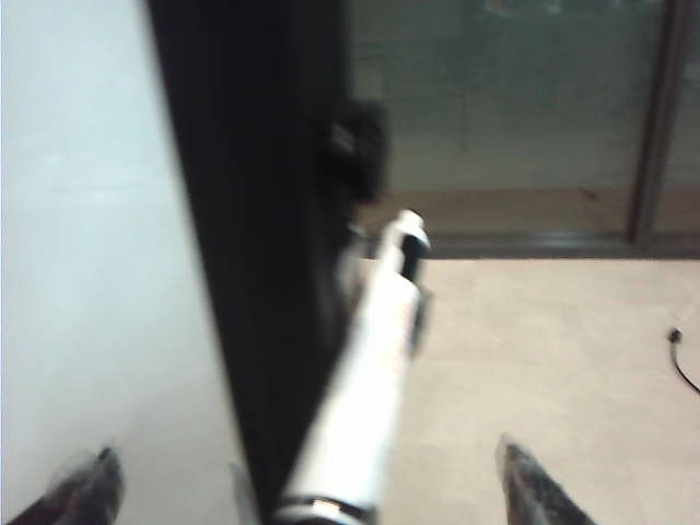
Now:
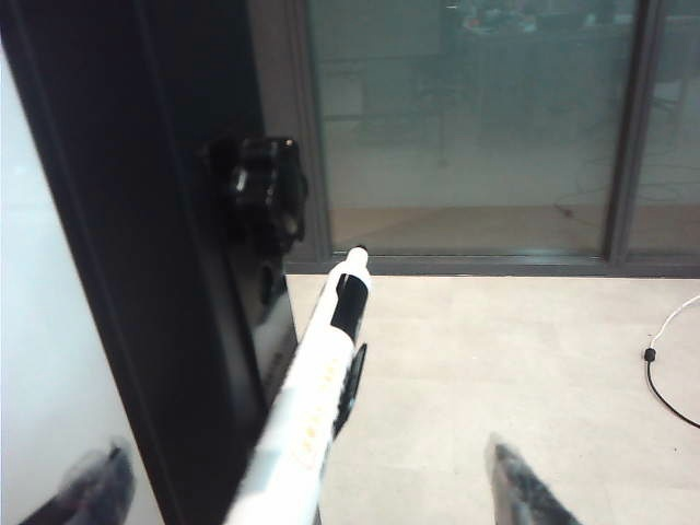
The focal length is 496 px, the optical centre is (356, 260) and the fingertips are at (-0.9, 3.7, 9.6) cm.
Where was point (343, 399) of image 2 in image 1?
[414, 335]
